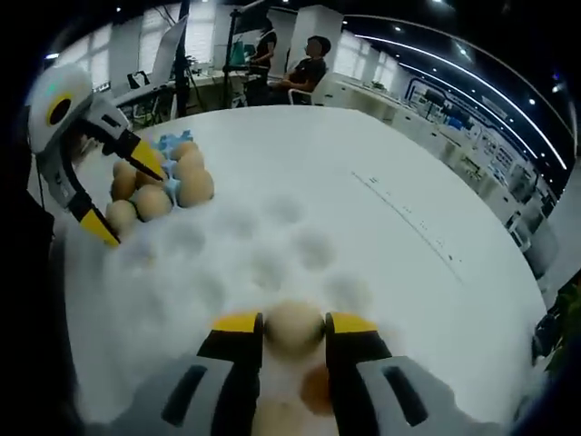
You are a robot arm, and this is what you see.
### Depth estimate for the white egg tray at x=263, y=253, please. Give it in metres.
The range from the camera to the white egg tray at x=263, y=253 is 0.159 m.

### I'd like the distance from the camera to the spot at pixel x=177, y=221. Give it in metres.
The distance between the lens and the spot at pixel x=177, y=221 is 0.162 m.

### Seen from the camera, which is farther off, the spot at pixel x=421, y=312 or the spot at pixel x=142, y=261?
Of the pair the spot at pixel x=421, y=312 and the spot at pixel x=142, y=261, the one farther out is the spot at pixel x=421, y=312.

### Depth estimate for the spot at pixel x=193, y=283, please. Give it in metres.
The picture puts the spot at pixel x=193, y=283 at a depth of 0.128 m.

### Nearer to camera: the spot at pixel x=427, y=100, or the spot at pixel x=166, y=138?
Between the spot at pixel x=427, y=100 and the spot at pixel x=166, y=138, the one that comes first in depth is the spot at pixel x=166, y=138.

